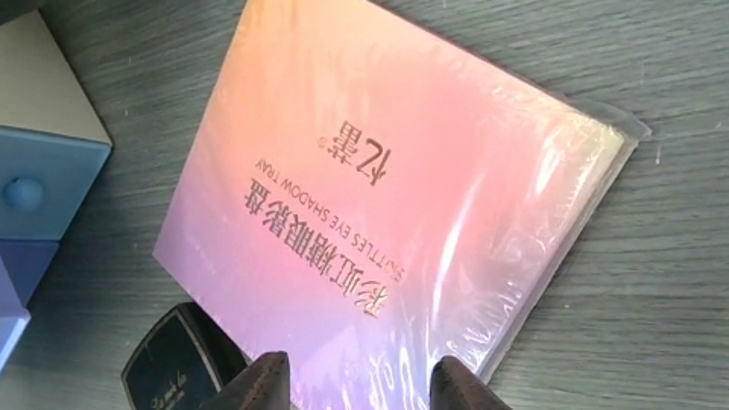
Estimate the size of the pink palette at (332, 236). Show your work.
Real span ≈ 14.3 cm
Edges: (257, 354), (453, 47)
Span in pixels = √((453 - 257)² + (354 - 47)²) = 364 px
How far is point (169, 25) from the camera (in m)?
0.32
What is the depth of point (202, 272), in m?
0.30
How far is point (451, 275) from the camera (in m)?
0.22
